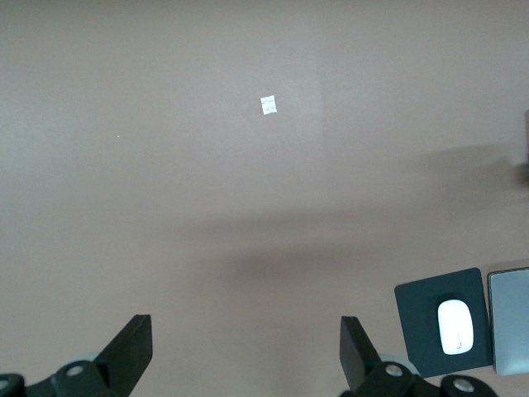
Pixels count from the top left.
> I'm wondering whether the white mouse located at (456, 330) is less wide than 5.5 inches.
Yes
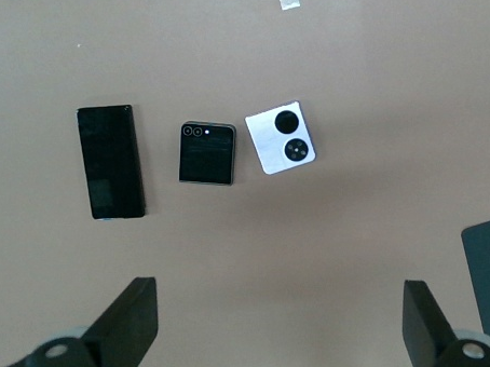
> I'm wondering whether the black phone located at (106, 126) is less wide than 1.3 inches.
No
